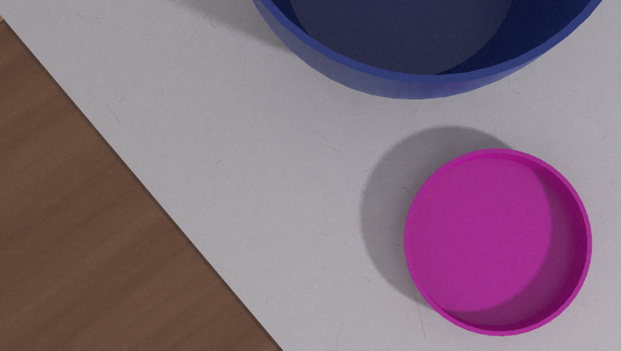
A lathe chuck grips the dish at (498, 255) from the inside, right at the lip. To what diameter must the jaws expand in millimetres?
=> 58
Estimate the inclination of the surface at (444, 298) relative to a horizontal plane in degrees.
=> 0
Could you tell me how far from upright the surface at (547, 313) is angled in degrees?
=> 7
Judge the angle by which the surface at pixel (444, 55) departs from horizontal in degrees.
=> 0
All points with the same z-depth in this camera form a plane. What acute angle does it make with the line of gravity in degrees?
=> 86
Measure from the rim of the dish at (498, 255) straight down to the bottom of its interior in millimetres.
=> 8
